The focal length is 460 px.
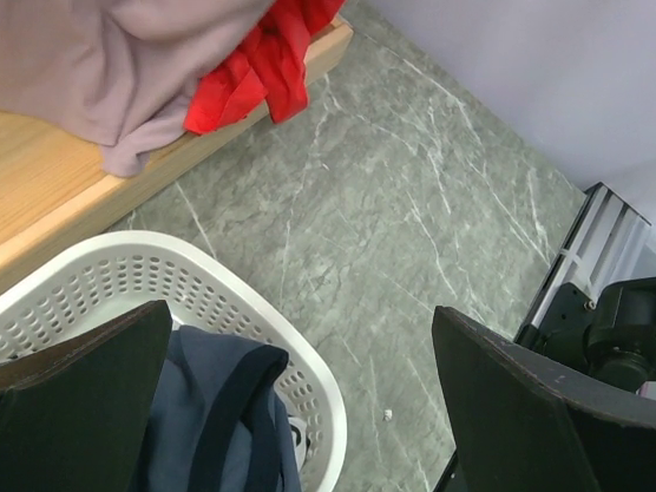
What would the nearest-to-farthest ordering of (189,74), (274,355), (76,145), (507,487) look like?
1. (507,487)
2. (274,355)
3. (189,74)
4. (76,145)

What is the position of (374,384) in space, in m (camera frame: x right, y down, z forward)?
(0.044, 0.130, 0.431)

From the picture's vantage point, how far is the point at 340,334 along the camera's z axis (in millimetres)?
439

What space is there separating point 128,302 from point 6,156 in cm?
16.9

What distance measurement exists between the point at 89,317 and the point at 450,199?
1.323 ft

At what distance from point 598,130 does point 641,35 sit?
0.397 feet

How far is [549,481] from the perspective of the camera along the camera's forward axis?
0.073 meters

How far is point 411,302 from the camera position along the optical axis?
1.573ft

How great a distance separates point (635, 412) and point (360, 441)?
372 mm

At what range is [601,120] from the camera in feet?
1.959

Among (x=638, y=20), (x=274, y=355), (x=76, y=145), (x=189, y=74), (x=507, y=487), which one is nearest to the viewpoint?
(x=507, y=487)

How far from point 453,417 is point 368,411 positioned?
1.026 feet

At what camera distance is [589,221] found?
2.032ft

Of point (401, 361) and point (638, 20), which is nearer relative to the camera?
point (401, 361)

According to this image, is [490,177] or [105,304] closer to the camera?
[105,304]

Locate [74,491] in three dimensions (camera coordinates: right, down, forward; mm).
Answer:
(-52, 50, 91)

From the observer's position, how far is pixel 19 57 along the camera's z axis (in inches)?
13.58

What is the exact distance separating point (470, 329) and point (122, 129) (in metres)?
0.347

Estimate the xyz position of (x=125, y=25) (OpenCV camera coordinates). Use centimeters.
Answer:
(-15.8, -17.2, 35.9)

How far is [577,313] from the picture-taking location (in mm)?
534

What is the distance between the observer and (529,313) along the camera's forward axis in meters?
0.527

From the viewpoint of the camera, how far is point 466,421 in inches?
4.46
